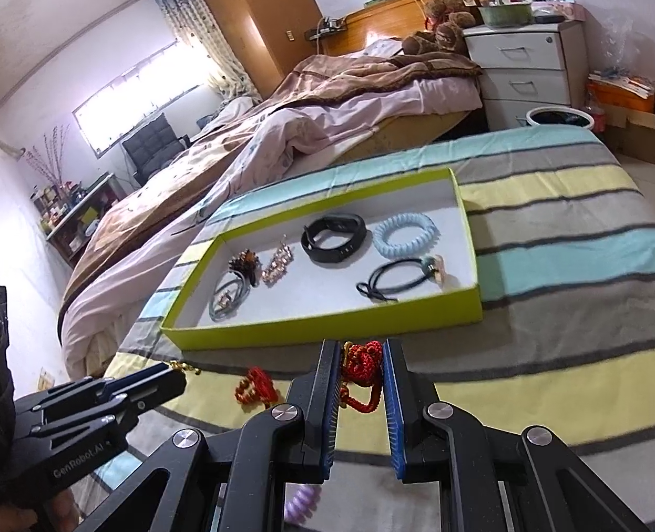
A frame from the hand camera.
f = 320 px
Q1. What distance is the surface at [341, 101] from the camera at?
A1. 98.1 centimetres

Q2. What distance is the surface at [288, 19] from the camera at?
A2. 192.4 centimetres

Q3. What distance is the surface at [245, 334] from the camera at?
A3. 23.8 centimetres

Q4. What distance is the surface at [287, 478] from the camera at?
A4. 6.7 centimetres

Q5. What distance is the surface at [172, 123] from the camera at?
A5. 244.6 centimetres

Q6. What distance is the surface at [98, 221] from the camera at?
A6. 209.7 centimetres

